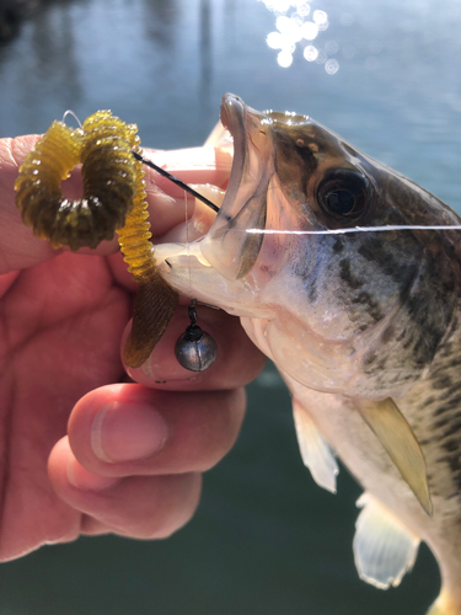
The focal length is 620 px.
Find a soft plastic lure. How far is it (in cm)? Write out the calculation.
Pixel: (98, 212)
Edge pixels: (57, 123), (160, 337)
Apparent size = sqrt((160 - 57)**2 + (337 - 123)**2) = 237 px
True size ~ 4.5 cm
Depth = focal length * true size / apparent size = 620 * 4.5 / 237 = 11.8 cm
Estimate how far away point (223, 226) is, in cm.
13.7
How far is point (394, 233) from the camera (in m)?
0.153
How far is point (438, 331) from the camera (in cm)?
16.1
